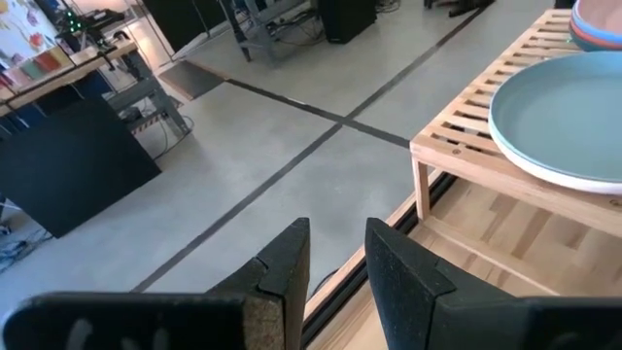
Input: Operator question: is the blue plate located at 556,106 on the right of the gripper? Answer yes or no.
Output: Yes
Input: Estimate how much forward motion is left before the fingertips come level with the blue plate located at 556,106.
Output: About 24.5 cm
